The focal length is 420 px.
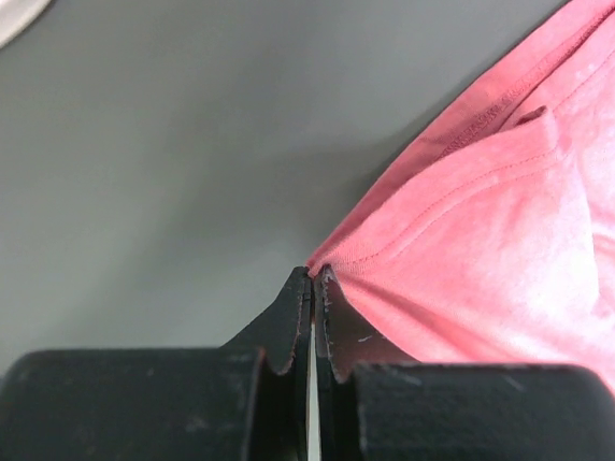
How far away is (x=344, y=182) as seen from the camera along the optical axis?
0.592 ft

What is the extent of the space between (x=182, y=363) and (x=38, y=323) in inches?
6.89

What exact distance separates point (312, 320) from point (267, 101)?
0.334 ft

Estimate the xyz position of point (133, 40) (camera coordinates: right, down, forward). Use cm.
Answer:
(-6.4, -7.0, 15.2)

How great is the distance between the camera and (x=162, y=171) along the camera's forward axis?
0.166m

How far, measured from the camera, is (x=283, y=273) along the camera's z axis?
187 millimetres

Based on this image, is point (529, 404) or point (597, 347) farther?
point (597, 347)

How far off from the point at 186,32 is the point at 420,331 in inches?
6.00

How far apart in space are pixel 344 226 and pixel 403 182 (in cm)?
3.2

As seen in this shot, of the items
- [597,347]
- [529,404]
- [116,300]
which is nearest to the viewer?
[529,404]

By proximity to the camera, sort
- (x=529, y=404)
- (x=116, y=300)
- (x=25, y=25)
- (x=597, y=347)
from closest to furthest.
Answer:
(x=529, y=404) → (x=25, y=25) → (x=116, y=300) → (x=597, y=347)

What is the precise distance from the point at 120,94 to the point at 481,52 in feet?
0.484

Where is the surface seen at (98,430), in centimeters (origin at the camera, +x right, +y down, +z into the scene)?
(-1.5, 1.5, 3.1)

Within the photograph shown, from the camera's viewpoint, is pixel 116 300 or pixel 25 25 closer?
pixel 25 25

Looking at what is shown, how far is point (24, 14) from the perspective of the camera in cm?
13.9

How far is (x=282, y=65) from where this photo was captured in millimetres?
163

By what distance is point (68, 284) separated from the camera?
0.172 metres

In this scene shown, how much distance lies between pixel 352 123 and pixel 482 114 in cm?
5.7

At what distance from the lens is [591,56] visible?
0.179 meters

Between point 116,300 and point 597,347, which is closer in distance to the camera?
point 116,300

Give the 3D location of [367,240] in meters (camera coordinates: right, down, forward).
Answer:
(0.024, 0.004, 0.171)

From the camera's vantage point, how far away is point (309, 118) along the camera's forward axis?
0.560 ft

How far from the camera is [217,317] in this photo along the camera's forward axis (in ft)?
0.614
